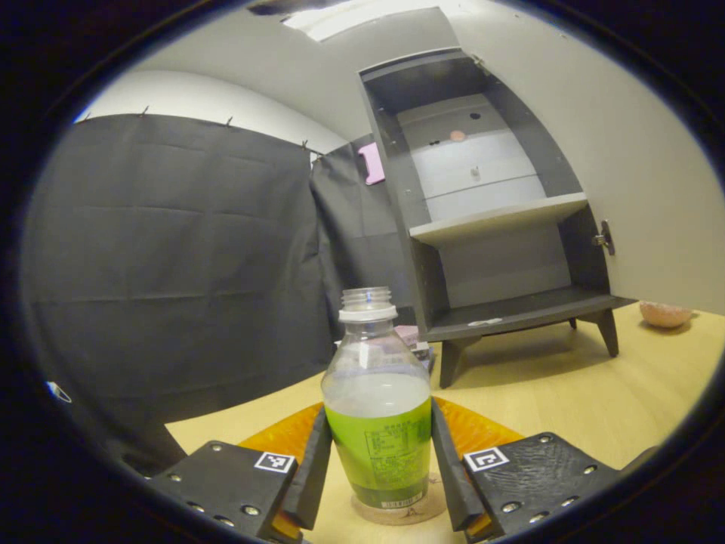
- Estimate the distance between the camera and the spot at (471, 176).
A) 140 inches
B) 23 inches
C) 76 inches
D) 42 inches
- B
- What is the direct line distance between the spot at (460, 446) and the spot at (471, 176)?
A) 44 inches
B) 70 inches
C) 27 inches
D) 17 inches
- C
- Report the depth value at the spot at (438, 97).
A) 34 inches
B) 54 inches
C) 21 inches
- C
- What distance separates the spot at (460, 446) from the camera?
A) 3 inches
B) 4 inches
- A
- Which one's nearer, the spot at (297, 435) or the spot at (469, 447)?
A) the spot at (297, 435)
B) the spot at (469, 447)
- B
